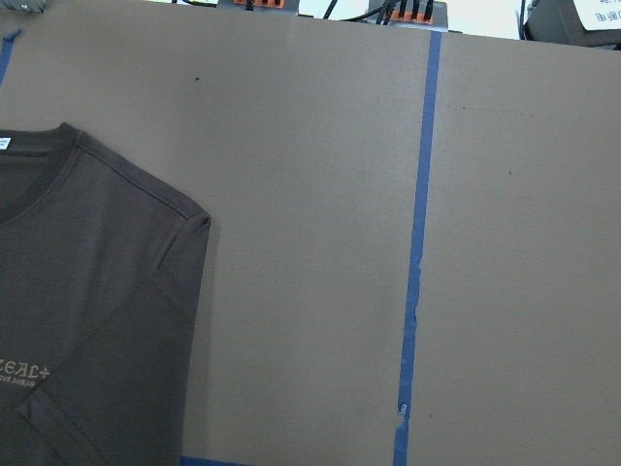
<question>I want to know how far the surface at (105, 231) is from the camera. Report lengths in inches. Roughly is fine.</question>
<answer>15 in</answer>
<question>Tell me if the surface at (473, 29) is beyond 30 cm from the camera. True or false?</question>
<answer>true</answer>
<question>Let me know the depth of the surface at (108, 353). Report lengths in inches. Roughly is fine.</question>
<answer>14 in</answer>
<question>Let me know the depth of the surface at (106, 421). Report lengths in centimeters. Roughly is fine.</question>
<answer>35 cm</answer>
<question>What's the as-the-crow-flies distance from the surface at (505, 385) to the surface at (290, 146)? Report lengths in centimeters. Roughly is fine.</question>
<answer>27 cm</answer>
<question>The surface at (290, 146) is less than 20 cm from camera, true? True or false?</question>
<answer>false</answer>
